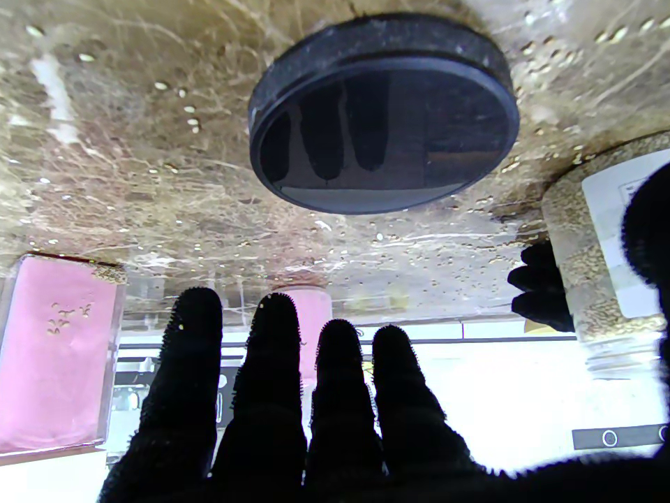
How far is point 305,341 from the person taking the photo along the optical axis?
0.309 m

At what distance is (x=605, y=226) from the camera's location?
153mm

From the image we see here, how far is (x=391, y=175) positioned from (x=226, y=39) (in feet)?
0.224

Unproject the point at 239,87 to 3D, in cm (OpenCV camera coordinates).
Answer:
(-2.8, -4.8, 11.3)

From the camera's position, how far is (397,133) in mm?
117

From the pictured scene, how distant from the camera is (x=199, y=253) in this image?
241mm

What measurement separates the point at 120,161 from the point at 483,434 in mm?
714

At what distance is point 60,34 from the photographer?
0.310ft

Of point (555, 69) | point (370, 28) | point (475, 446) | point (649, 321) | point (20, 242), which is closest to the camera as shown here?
point (370, 28)

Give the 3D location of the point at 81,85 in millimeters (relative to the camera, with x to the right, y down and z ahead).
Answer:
(-72, -47, 109)

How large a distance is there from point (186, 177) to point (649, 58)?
165 mm

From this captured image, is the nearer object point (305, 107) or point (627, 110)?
point (305, 107)

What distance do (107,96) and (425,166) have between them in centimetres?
10.2

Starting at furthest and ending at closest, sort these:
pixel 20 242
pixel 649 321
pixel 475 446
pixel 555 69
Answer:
pixel 475 446 → pixel 20 242 → pixel 649 321 → pixel 555 69

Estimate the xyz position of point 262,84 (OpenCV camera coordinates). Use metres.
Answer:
(-0.021, -0.047, 0.108)

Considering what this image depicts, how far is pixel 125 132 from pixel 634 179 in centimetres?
19.1

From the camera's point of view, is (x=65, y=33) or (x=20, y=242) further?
(x=20, y=242)

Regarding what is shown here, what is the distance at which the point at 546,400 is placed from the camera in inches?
26.88

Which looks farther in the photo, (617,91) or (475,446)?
(475,446)

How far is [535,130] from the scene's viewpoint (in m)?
0.140

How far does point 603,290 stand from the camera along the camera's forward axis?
0.153 m

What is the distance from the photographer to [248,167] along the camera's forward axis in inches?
6.04

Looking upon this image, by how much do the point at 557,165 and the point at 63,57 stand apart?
0.595 feet
